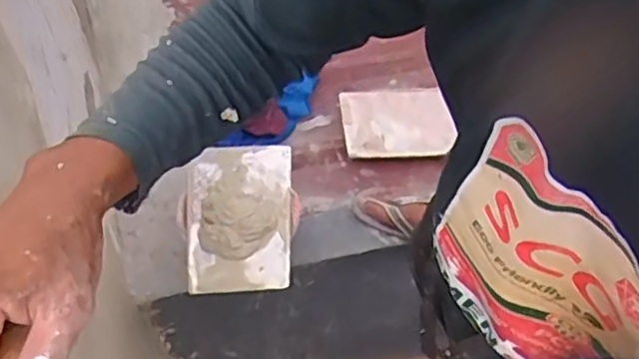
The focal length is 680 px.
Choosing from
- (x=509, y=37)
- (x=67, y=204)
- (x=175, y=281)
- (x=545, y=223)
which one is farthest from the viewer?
(x=175, y=281)

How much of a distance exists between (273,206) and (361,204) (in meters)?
0.27

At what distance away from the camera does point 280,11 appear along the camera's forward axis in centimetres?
43.7

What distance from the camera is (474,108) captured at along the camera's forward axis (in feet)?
1.12

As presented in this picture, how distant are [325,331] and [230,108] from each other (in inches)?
56.50

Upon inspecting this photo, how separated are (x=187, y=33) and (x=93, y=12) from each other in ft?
4.78

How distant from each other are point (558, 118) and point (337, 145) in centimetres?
141.0

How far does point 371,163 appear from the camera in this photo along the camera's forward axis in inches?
64.23

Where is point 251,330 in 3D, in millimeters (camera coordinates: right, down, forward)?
(-171, 379, 1709)

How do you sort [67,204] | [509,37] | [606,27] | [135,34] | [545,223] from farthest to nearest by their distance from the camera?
1. [135,34]
2. [67,204]
3. [545,223]
4. [509,37]
5. [606,27]

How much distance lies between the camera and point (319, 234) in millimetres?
1531

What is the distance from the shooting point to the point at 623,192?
0.889ft

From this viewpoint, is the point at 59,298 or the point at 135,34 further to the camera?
the point at 135,34

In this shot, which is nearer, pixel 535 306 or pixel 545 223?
pixel 545 223

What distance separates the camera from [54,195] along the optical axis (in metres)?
0.37

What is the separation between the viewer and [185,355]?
1.71 meters

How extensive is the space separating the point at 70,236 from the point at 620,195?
0.27 meters

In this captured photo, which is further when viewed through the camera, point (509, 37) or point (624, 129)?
point (509, 37)

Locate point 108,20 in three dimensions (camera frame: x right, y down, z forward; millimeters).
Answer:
(-571, -430, 1844)

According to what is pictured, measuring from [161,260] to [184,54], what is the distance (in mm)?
1046

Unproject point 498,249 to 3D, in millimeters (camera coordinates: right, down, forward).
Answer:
(99, 39, 379)

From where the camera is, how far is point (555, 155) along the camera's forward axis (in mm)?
297

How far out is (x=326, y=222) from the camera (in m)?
1.57
